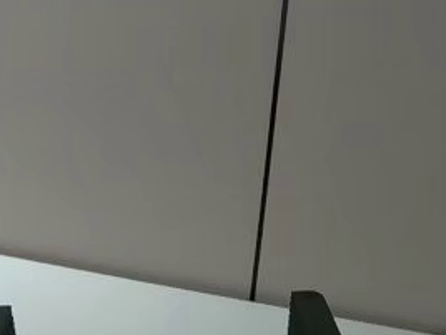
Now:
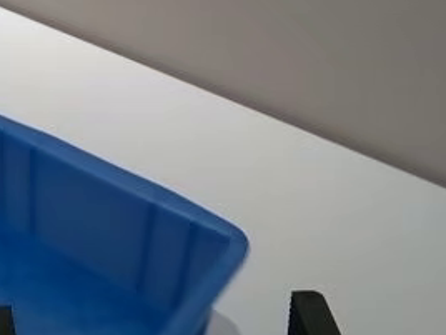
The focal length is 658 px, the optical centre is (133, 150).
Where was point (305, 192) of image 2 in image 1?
[123, 332]
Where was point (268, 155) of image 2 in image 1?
[89, 306]
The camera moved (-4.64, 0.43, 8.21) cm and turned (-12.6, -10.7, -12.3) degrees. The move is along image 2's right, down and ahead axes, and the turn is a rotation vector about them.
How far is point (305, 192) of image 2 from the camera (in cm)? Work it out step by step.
Same point in image 1: (123, 332)
Lens distortion: small
Without the rotation = (123, 332) rotated by (12.6, 10.7, 12.3) degrees = (222, 192)
Disparity in x = 222 - 305 = -83 px
Pixels from centre = 222 - 133 = 89 px
Depth = (focal length * move right - pixels from centre * move ahead) / disparity = (658 * (-4.64) - 89 * 8.21) / (-83) = (-3053.12 - 730.69) / (-83) = -3783.81 / (-83) = 45.6 cm
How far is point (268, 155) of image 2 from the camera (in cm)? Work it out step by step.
Same point in image 1: (89, 306)
Lens distortion: small
Without the rotation = (89, 306) rotated by (12.6, 10.7, 12.3) degrees = (195, 160)
Disparity in x = 195 - 268 = -73 px
Pixels from centre = 195 - 133 = 62 px
Depth = (focal length * move right - pixels from centre * move ahead) / disparity = (658 * (-4.64) - 62 * 8.21) / (-73) = (-3053.12 - 509.02) / (-73) = -3562.14 / (-73) = 48.8 cm
